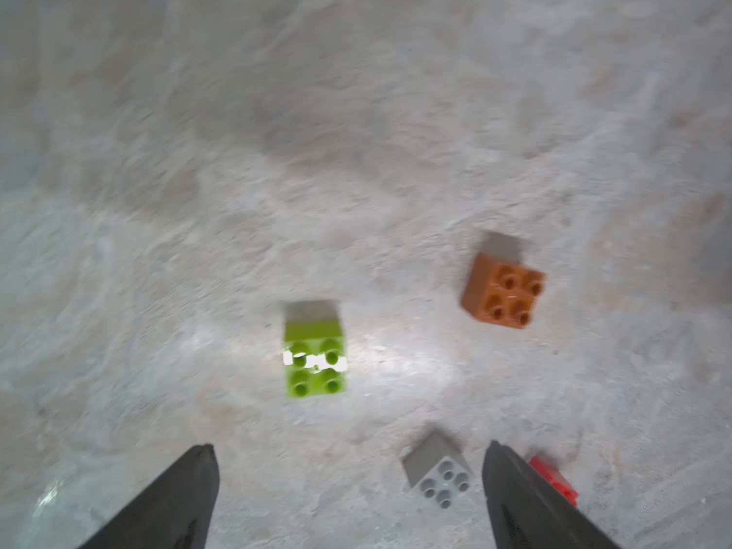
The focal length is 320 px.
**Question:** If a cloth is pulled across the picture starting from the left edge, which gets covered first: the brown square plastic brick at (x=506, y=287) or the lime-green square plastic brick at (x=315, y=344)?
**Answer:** the lime-green square plastic brick

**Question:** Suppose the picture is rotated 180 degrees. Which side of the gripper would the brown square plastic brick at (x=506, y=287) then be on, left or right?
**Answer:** left

